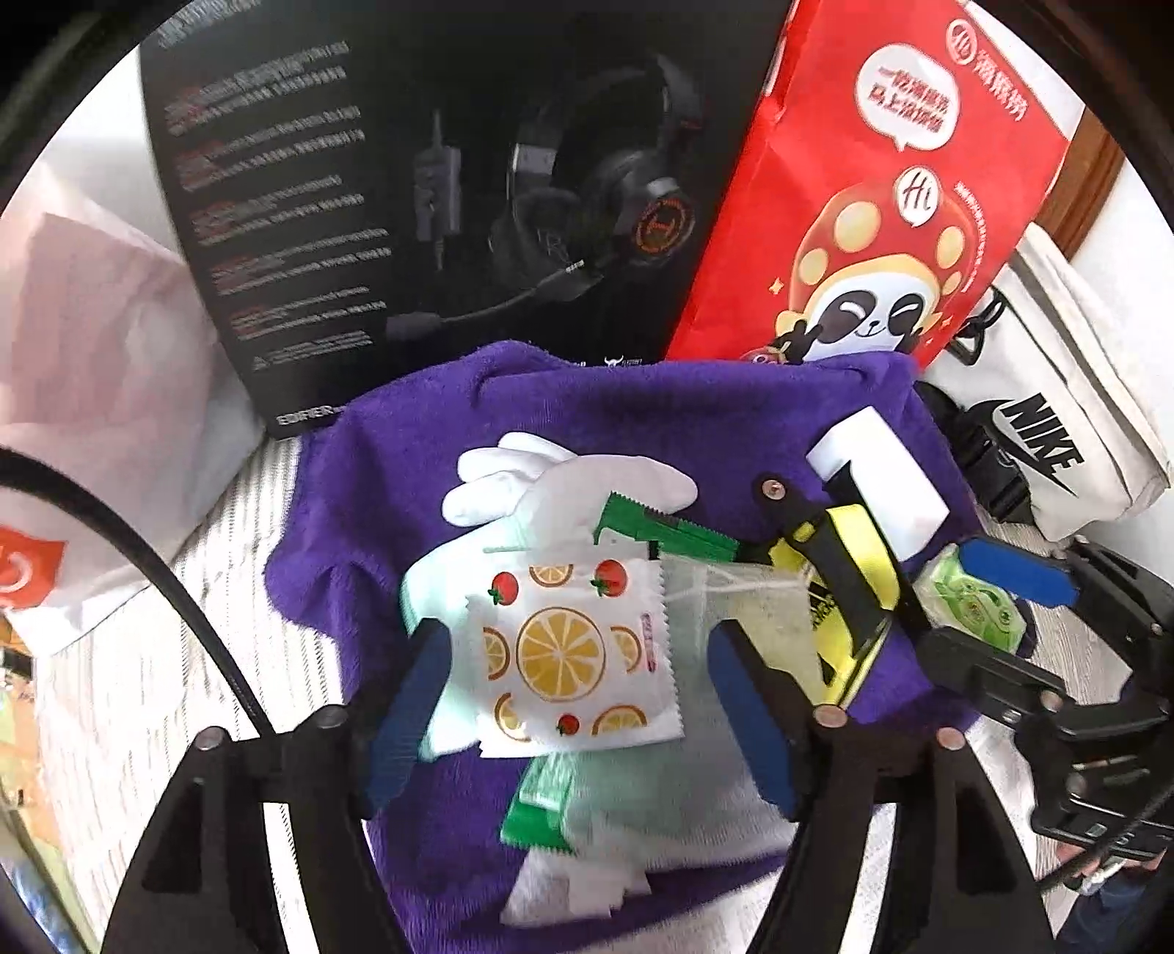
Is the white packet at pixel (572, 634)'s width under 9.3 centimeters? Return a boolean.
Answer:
true
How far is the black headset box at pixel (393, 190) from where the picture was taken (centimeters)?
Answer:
Depth: 11.0 centimeters.
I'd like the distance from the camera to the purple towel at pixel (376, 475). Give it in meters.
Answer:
The depth is 0.166 meters.
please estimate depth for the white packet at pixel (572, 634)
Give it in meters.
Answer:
Depth: 0.133 meters.
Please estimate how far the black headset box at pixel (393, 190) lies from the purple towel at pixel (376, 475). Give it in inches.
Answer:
~4.2 inches
